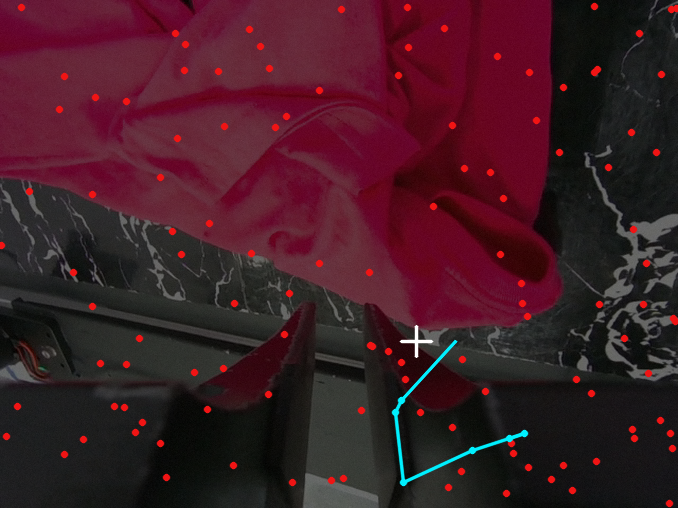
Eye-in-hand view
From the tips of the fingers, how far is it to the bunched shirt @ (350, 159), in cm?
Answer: approximately 7.2 cm
